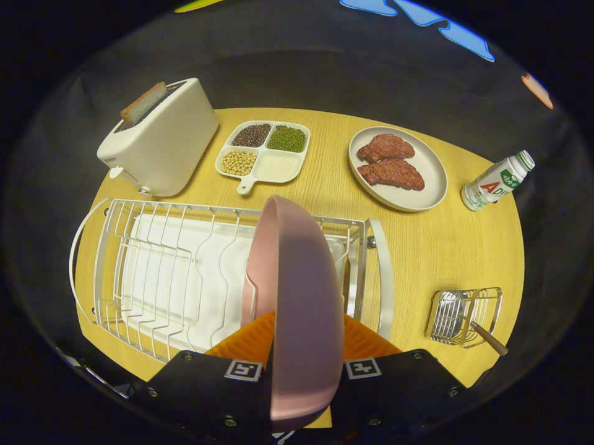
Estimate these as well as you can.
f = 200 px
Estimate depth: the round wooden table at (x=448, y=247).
about 27.7 centimetres
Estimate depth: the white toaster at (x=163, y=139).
about 22.9 centimetres
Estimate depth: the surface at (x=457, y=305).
about 21.5 centimetres
